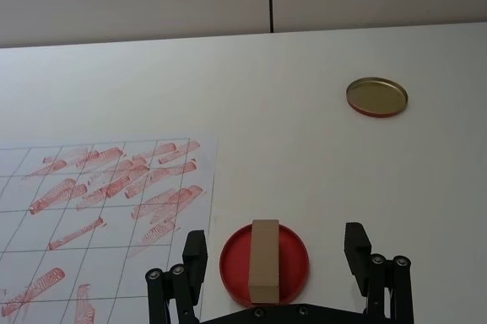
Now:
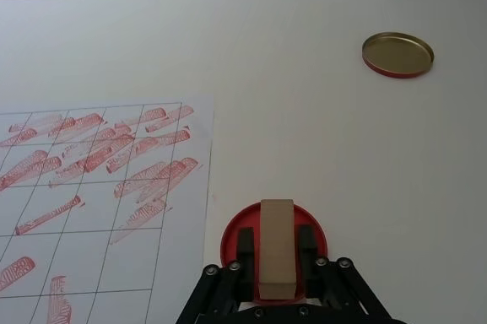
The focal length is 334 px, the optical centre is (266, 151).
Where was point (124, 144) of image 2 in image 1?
[140, 174]
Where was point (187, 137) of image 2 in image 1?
[194, 168]
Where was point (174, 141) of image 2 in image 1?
[182, 171]
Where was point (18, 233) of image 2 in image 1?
[51, 248]
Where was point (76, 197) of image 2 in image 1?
[99, 218]
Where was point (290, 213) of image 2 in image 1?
[276, 230]
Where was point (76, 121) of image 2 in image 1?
[100, 153]
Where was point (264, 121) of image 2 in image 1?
[260, 155]
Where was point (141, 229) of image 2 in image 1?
[153, 246]
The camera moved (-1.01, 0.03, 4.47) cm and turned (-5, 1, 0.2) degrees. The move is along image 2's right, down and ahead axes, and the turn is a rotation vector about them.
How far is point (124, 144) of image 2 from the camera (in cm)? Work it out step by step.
Match in image 1: (140, 174)
Lens distortion: small
Without the rotation = (140, 174) rotated by (5, -1, -0.2) degrees = (134, 145)
Shift in x = 134 - 124 = 10 px
Pixels from centre = 134 - 266 = -132 px
Depth = (focal length · move right - pixels from centre · move ahead) / shift = (334 · (-1.01) - (-132) · 4.47) / 10 = (-337.34 - (-590.04)) / 10 = 252.7 / 10 = 25.3 cm
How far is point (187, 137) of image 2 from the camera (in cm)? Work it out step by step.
Match in image 1: (194, 168)
Lens distortion: small
Without the rotation = (194, 168) rotated by (5, -1, -0.2) degrees = (188, 139)
Shift in y = 139 - 137 = 2 px, too small to triangulate
Depth ≈ 26.5 cm
